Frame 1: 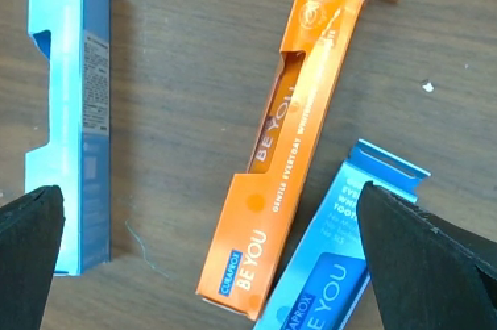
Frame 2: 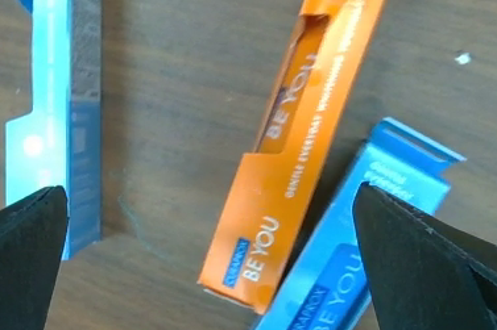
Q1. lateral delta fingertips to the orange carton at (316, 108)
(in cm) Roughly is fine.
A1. Right: 4 cm.

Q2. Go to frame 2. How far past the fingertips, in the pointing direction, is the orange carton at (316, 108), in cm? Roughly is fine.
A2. 6 cm.

